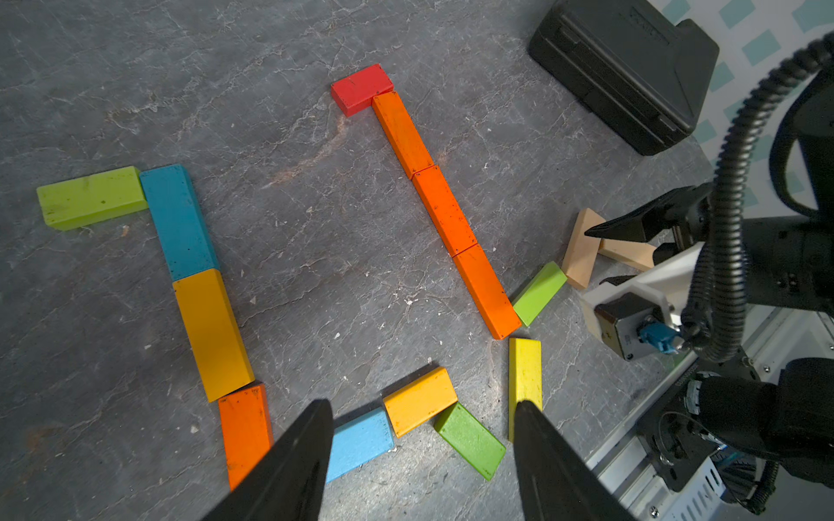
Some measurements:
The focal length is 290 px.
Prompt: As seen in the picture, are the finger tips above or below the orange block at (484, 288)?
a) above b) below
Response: b)

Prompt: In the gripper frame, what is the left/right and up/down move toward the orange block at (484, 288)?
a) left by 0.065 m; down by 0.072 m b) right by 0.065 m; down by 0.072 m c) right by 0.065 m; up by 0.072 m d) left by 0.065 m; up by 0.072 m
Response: b)

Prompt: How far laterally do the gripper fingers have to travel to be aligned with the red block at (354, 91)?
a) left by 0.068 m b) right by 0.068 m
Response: a)

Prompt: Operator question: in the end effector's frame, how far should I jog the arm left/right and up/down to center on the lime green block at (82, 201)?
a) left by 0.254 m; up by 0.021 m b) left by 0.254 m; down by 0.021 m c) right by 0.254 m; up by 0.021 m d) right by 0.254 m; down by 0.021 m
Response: a)

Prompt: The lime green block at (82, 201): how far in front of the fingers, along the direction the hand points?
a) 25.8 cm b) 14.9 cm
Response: b)

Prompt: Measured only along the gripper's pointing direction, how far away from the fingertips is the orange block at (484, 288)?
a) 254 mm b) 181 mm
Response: b)

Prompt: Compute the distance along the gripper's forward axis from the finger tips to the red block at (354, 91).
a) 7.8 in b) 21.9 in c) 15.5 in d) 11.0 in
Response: d)

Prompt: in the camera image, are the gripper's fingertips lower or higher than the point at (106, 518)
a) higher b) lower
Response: a)

